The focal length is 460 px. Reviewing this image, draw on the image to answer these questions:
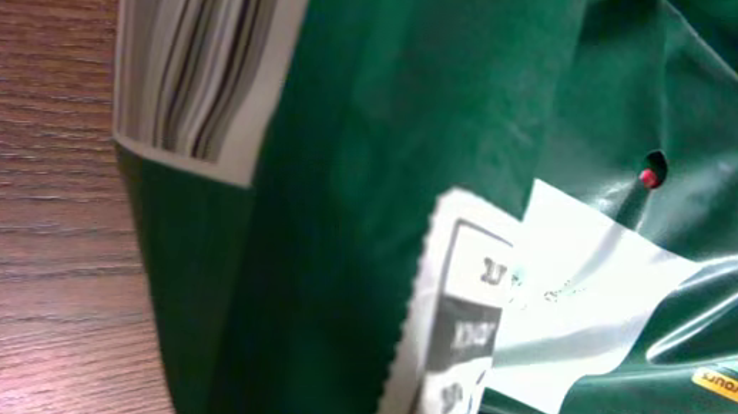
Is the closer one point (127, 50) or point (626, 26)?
point (127, 50)

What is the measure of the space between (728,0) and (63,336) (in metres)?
0.210

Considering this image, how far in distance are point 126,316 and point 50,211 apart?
3.0 centimetres

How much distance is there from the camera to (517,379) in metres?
0.160

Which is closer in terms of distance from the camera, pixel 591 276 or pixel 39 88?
pixel 39 88

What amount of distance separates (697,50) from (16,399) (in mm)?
217

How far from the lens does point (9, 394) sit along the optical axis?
109mm

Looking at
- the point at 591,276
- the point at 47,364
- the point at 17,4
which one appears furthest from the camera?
the point at 591,276

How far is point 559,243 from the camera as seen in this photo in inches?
5.85

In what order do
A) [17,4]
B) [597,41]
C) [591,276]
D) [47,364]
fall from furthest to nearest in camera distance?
[591,276], [597,41], [47,364], [17,4]

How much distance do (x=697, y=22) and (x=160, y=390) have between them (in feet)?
0.630

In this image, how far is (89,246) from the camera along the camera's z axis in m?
0.105

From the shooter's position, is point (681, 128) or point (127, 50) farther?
point (681, 128)

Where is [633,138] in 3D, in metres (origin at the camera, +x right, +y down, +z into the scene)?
(0.085, -0.022, 0.147)

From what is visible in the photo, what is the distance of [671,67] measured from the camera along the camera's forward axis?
0.478 ft

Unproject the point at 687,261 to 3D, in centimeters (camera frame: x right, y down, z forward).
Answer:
(11.8, 2.0, 16.8)

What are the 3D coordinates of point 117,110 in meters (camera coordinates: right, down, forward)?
(-0.053, -0.021, 0.098)

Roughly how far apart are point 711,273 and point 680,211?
35 millimetres

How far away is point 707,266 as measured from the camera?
172mm

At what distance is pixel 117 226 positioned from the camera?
0.105m

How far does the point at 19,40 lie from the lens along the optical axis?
0.294ft

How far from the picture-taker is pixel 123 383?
4.61 inches
